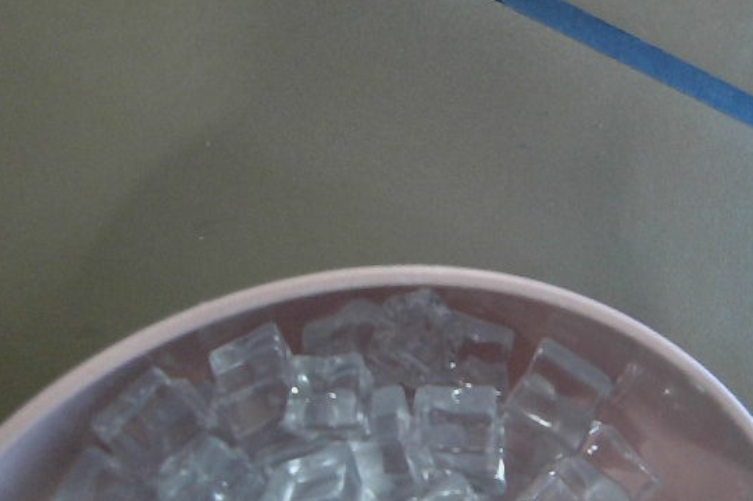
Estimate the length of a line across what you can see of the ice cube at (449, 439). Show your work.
True span ≈ 2.4 cm
Edge pixels: (414, 439), (502, 439)
Span in pixels = 502 − 414 = 88 px
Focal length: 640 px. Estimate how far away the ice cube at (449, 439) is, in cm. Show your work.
Distance from the camera = focal length × true span / span in pixels = 640 × 2.4 / 88 = 17.5 cm
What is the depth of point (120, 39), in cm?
19.7
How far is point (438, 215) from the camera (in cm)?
21.9
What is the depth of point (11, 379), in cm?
20.2
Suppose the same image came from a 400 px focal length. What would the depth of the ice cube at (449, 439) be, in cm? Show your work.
Distance from the camera = focal length × true span / span in pixels = 400 × 2.4 / 88 = 10.9 cm
